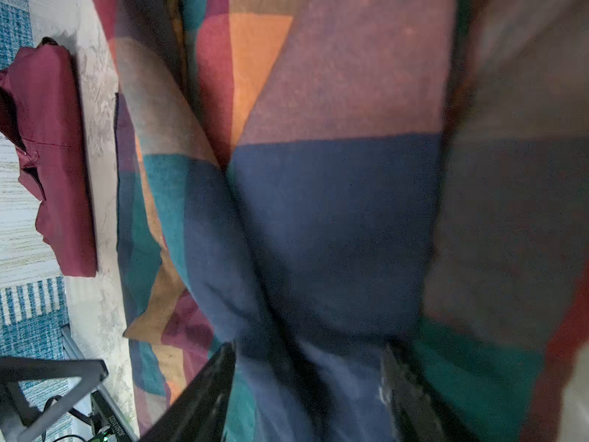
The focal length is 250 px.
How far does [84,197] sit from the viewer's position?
0.32 metres

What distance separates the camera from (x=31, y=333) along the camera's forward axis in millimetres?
538

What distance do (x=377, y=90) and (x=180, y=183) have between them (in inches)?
3.43

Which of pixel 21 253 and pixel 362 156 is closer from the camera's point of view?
pixel 362 156

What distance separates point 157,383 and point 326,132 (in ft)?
0.78

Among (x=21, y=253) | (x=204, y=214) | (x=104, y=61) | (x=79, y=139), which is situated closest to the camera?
(x=204, y=214)

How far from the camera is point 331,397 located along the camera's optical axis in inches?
4.35

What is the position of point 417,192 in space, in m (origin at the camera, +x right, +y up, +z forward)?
(0.041, 0.009, 0.080)

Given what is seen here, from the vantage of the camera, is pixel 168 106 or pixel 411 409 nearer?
pixel 411 409

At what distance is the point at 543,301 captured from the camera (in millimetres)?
67

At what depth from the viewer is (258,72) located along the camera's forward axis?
103 millimetres

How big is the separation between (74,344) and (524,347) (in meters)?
0.70

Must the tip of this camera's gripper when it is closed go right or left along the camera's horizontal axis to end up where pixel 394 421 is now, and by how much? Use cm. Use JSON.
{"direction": "right", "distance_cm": 2.9}

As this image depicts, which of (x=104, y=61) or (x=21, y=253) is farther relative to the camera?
(x=21, y=253)

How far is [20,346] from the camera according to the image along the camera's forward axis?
1.736 ft

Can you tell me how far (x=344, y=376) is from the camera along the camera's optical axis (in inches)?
4.06

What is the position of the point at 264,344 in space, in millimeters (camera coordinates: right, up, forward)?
(-13, -52, 113)

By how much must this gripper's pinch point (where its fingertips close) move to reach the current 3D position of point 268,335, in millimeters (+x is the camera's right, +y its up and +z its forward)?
(-16, 1, 20)

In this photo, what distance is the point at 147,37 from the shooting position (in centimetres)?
11.9

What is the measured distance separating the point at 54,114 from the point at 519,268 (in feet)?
1.38

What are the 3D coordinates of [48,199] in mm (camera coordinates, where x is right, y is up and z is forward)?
(-330, 27, 355)

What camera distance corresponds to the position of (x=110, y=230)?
302 millimetres

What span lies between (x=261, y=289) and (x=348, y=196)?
0.200 feet

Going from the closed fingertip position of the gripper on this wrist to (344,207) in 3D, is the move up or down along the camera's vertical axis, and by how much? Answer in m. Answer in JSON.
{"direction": "up", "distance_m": 0.054}

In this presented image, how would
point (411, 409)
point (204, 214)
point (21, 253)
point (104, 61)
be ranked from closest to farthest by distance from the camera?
point (411, 409)
point (204, 214)
point (104, 61)
point (21, 253)

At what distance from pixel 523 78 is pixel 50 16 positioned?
51.7 centimetres

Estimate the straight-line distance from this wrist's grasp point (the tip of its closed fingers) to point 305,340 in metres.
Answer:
0.02
